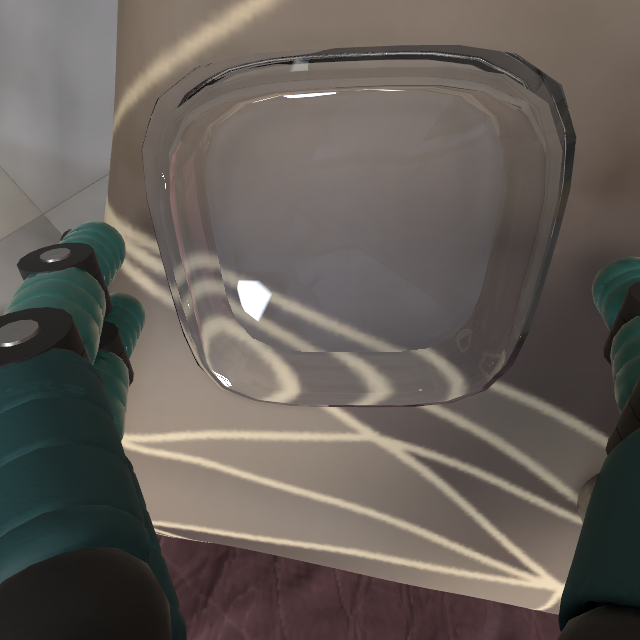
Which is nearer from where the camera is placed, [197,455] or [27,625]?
[27,625]

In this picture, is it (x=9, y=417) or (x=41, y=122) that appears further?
(x=41, y=122)

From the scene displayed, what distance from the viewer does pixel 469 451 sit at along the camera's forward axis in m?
0.219

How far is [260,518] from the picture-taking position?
25.4cm

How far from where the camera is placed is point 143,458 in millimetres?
225

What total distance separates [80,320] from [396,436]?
0.544 ft

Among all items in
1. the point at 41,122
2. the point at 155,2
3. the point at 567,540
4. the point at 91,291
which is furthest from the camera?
the point at 41,122

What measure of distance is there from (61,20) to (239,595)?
2.120ft

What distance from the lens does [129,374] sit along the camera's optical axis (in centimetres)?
12.0

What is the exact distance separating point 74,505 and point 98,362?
65 millimetres

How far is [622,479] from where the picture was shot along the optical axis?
6.2cm

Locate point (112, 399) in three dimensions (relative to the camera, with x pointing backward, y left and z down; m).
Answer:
(-0.099, 0.047, 0.018)

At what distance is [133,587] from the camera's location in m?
0.042

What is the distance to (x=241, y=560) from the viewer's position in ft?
1.487

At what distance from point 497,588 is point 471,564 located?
3.2 centimetres

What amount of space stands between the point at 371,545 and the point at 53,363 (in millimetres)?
245

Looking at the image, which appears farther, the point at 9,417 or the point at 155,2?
the point at 155,2

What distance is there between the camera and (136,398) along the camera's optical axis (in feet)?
0.655

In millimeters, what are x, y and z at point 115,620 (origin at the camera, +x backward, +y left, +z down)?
(-38, 18, 27)

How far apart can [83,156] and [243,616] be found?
1.885 feet

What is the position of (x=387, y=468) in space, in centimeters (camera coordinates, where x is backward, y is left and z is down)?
(-22.9, -3.6, 7.8)

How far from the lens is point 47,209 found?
61.3 cm

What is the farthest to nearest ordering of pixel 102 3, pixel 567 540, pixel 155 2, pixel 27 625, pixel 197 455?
1. pixel 102 3
2. pixel 567 540
3. pixel 197 455
4. pixel 155 2
5. pixel 27 625
